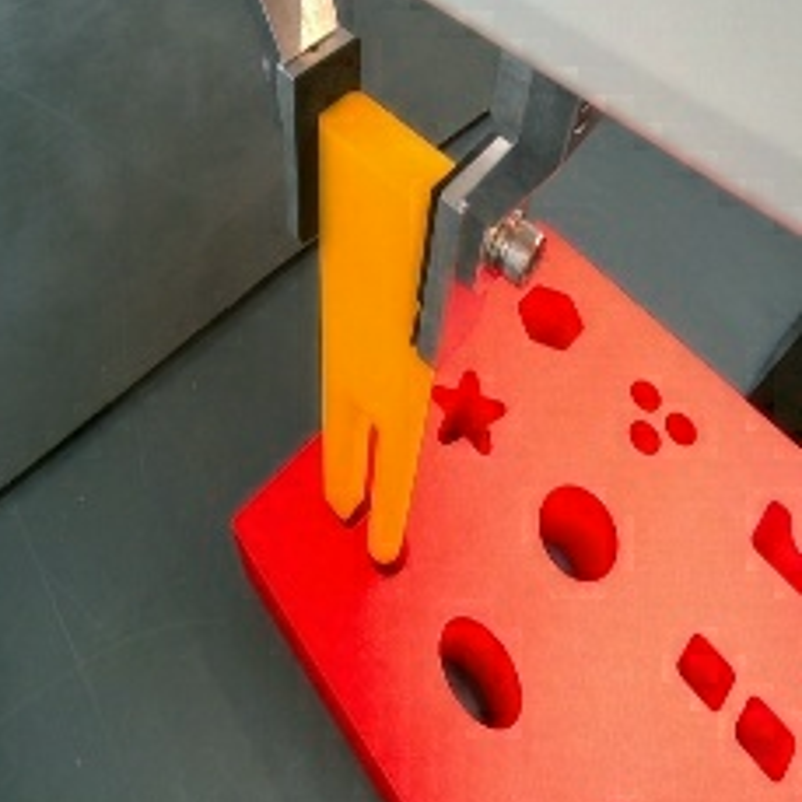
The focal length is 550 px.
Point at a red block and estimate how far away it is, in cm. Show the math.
Location: (572, 583)
Opposite edges: (236, 528), (789, 528)
Size in pixels = 789 - 236 = 553 px
Actual size ~ 26.1 cm
Depth = focal length * actual size / size in pixels = 550 * 26.1 / 553 = 26.0 cm
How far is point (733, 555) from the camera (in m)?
0.25
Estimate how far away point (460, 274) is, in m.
0.11
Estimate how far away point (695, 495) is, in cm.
26.0
